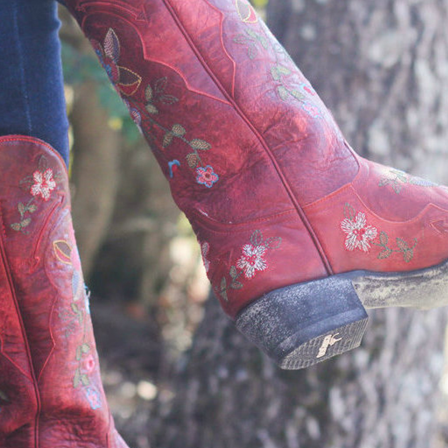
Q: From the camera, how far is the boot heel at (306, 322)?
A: It's 87.5 cm away.
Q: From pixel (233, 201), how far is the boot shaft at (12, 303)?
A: approx 18.7 cm
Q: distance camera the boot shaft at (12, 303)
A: It's about 92.6 cm away.
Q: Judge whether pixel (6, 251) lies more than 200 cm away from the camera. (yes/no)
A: no
